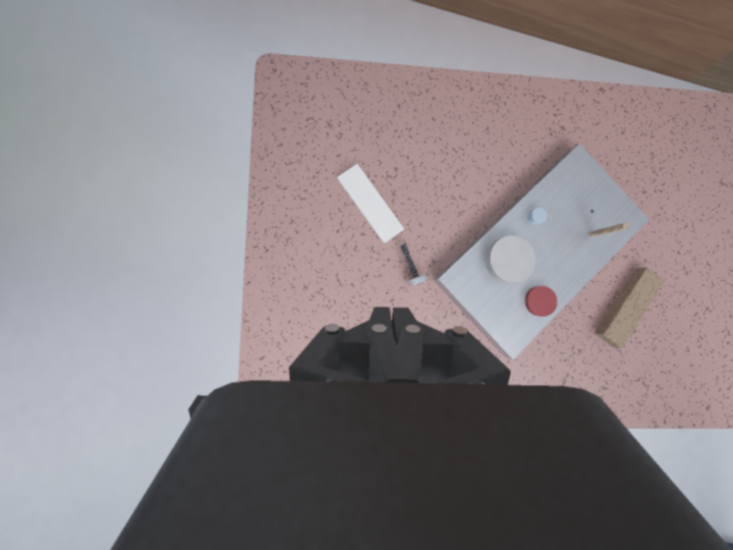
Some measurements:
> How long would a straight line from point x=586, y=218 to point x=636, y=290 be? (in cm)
9.4 cm
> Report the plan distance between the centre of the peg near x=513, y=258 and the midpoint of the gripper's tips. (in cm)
15.7 cm
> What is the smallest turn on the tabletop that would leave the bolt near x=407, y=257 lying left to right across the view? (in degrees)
68°
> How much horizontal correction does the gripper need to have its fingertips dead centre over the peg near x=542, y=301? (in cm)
18.3 cm
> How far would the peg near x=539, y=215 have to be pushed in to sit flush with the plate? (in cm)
0.9 cm
